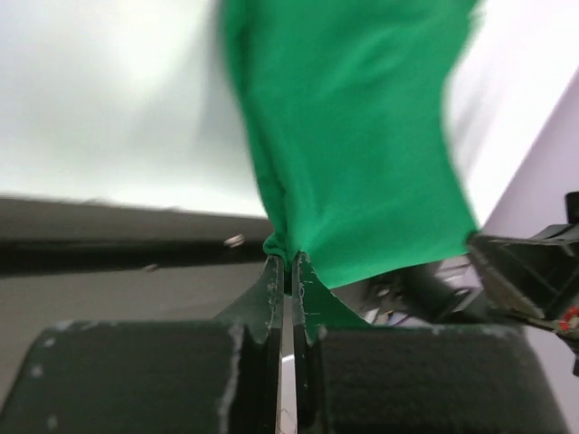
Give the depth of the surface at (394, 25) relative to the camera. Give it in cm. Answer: Close to 22.8 cm.
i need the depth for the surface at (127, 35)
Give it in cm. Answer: It's about 14.2 cm away.
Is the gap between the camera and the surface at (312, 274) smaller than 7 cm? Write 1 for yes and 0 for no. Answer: 0
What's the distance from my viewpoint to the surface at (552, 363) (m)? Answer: About 0.619 m from the camera.
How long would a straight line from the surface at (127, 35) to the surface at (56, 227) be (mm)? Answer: Roughly 88 mm in a straight line.
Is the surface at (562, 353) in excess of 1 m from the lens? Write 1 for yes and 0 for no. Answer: 0
